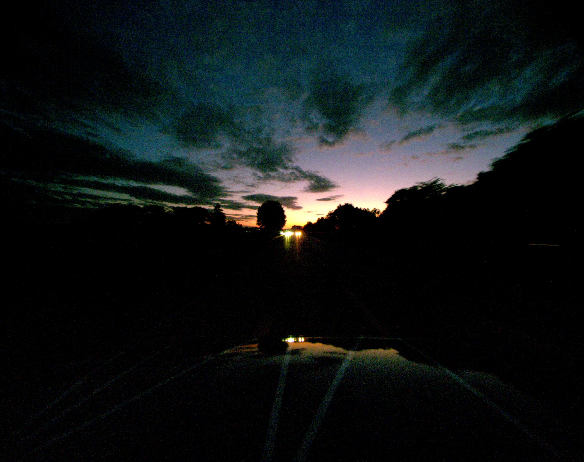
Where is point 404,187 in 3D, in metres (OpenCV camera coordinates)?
(19.72, -8.12, 36.16)

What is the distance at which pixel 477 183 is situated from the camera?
3850 centimetres

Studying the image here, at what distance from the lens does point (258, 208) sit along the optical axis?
67.7 metres

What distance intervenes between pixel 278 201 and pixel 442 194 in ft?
159

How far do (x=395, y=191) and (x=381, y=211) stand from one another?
135 ft

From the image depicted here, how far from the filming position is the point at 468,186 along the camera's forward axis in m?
40.3

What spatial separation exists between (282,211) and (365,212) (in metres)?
27.3

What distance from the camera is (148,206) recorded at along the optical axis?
64.6m

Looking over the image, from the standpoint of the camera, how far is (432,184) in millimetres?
29333

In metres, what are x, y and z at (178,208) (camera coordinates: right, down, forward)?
(-38.13, -8.11, 68.22)

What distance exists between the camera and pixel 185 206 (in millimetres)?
68021

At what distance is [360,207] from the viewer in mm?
63848

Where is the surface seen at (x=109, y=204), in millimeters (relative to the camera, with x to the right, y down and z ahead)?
(-54841, -8583, 61156)

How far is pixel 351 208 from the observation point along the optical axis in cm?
7328

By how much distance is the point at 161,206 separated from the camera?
68.1 m
